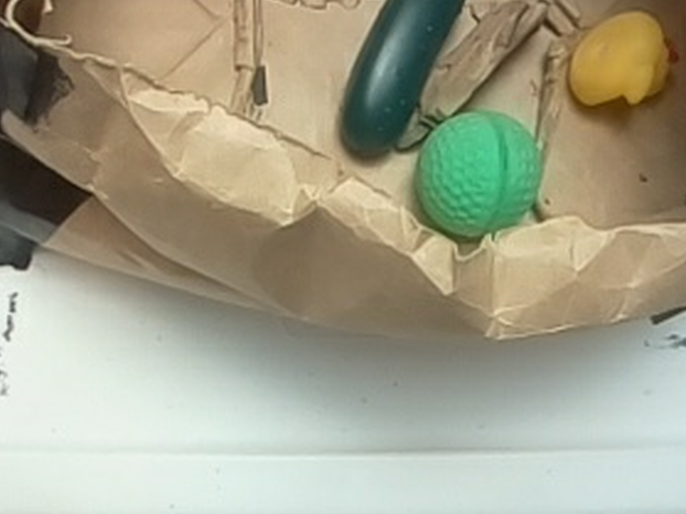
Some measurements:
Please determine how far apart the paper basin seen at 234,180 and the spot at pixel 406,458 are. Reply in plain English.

Best guess: 13.9 centimetres.

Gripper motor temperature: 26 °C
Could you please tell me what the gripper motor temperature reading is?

The gripper motor temperature is 26 °C.

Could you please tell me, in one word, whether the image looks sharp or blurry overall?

Blurry

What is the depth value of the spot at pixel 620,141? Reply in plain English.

It's 30.5 centimetres away.

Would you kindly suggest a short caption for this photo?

Colourful objects in brown paper

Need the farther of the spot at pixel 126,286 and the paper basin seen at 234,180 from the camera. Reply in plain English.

The spot at pixel 126,286, by depth.

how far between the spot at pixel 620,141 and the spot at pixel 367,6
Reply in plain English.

The distance is about 10.3 centimetres.

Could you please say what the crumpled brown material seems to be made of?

It seems to be made of paper.

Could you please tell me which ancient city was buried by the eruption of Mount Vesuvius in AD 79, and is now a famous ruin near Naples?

Pompeii

